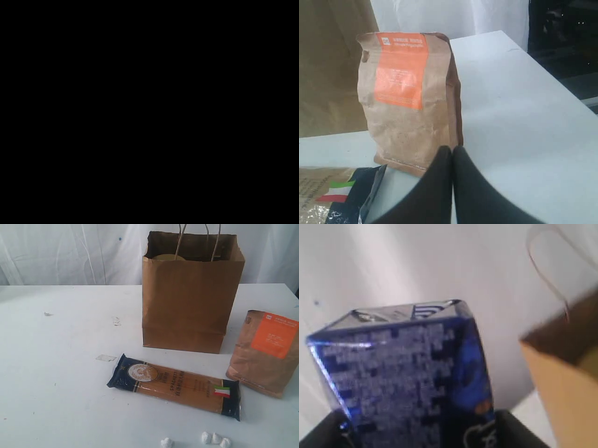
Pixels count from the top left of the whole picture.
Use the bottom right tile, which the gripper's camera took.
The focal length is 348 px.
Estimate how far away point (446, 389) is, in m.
0.087
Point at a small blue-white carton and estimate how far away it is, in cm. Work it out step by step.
Position in the image: (400, 371)
Edges: (342, 435), (492, 403)
Size in the image = √((492 − 342)² + (435 − 403)²) = 153 px
Real size ≈ 4.1 cm
Depth = focal length × real size ÷ size in the image = 348 × 4.1 ÷ 153 = 9.3 cm
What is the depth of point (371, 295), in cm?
62.0
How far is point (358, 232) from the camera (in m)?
0.582
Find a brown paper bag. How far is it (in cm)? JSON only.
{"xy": [586, 393], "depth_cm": 33.4}
